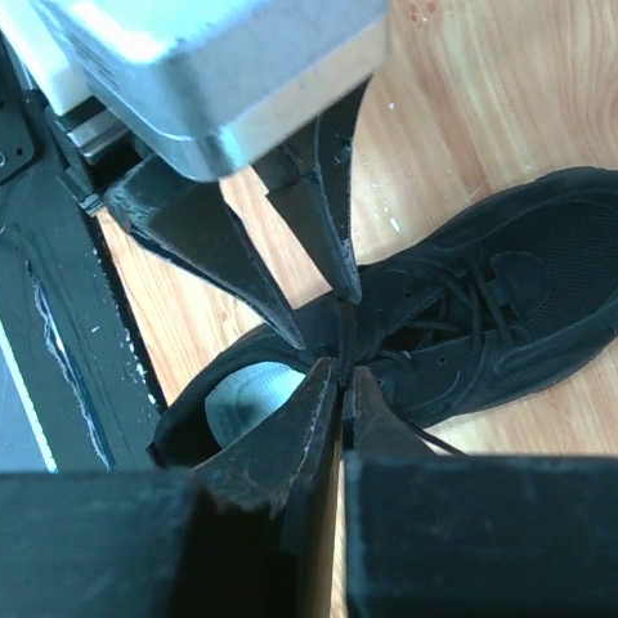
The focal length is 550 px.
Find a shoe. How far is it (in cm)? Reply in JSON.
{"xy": [506, 299], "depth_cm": 24.6}
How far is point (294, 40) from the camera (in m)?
0.073
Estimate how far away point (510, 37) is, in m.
0.304
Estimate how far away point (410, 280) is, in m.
0.253
